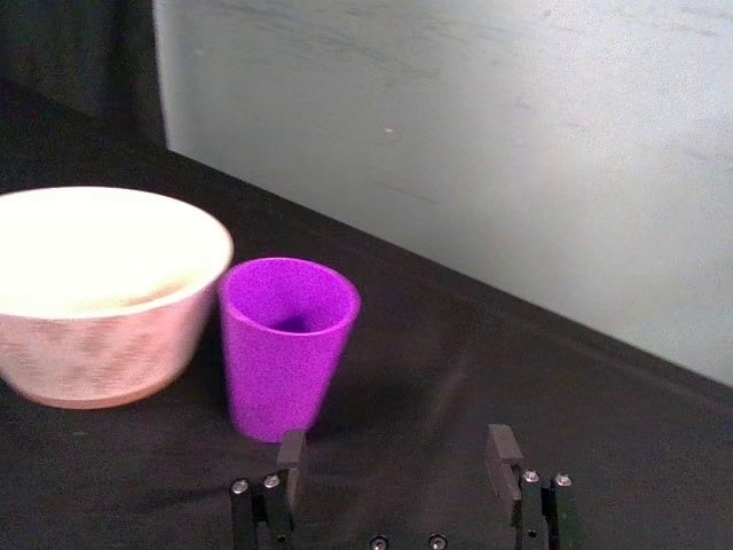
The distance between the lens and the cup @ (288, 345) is 18.8 centimeters.
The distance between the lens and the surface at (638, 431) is 30.8 centimeters.
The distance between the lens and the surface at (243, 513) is 12.4 centimeters.
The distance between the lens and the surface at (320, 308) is 24.3 centimeters.
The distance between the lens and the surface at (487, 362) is 33.7 centimeters.
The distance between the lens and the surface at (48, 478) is 20.2 centimeters.
